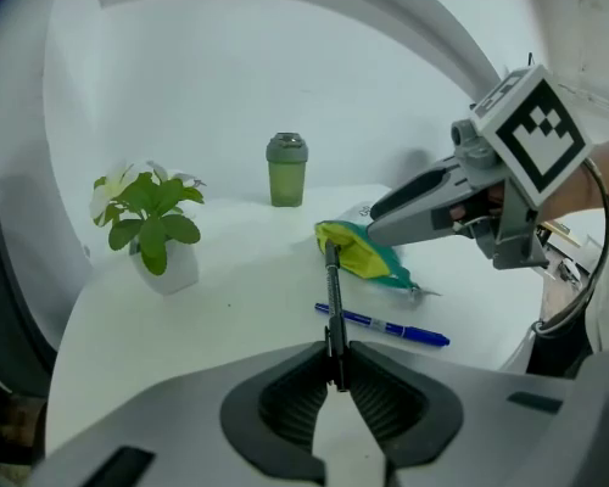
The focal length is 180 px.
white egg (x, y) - not visible
dist the surface at [242, 259] to the black pen near [334, 296] - 17 centimetres
